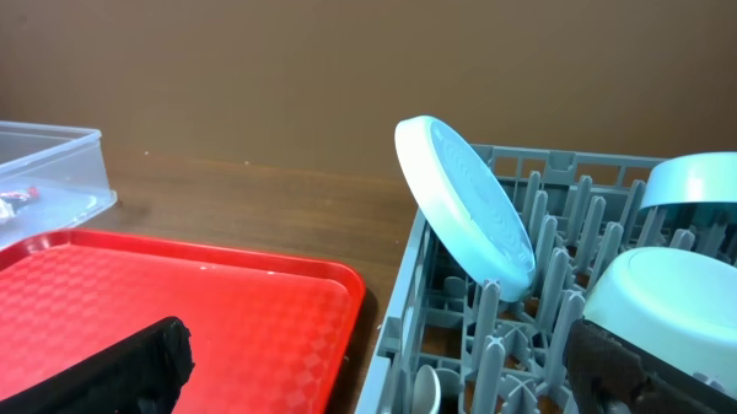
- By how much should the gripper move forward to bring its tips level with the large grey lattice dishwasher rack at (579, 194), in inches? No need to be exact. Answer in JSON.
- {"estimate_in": 13}
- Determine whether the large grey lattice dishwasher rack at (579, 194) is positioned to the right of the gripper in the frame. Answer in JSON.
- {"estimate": true}
